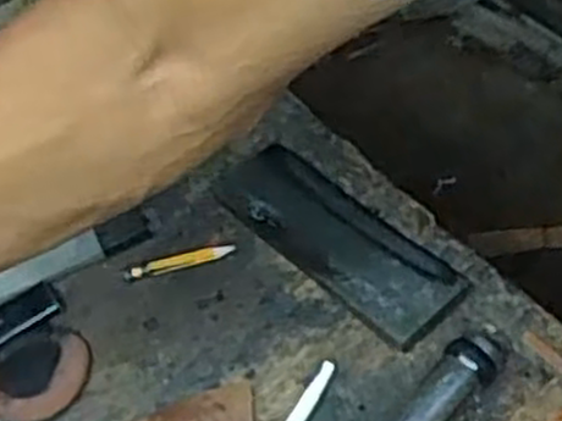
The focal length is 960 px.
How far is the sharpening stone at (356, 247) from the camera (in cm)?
53.9
